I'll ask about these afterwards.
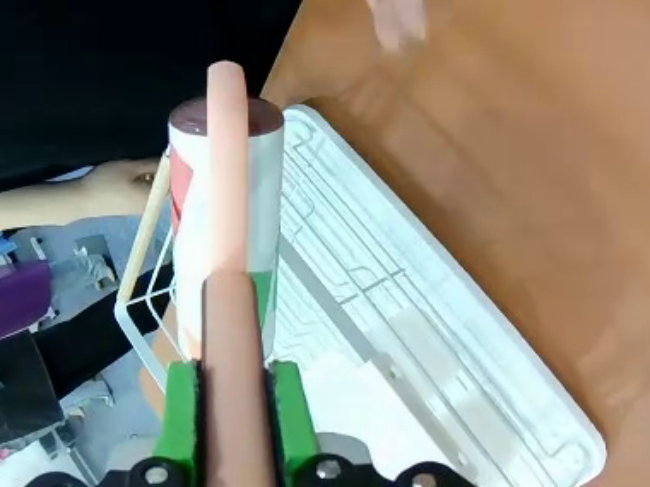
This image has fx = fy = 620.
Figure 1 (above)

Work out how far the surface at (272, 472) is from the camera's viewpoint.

13.2 cm

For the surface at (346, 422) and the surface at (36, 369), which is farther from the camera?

the surface at (36, 369)

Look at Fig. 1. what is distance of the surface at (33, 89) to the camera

43.1 cm

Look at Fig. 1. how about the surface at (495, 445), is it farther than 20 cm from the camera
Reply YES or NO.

YES

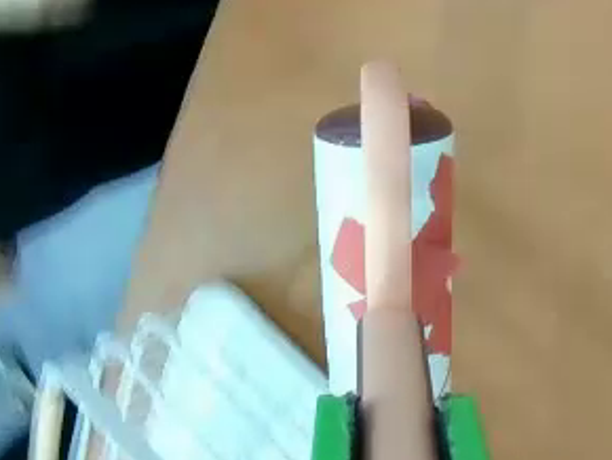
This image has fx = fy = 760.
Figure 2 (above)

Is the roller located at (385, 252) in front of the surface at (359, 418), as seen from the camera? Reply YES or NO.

NO

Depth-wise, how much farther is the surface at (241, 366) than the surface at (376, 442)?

38.9 cm

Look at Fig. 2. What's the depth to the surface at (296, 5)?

40.7 cm

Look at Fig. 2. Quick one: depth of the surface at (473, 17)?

34.0 cm

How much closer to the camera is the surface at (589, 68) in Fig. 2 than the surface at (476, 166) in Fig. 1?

15.4 cm

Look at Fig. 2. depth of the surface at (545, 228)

35.3 cm

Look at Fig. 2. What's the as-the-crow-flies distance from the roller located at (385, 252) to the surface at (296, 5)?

25.9 cm

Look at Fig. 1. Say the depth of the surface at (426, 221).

51.6 cm

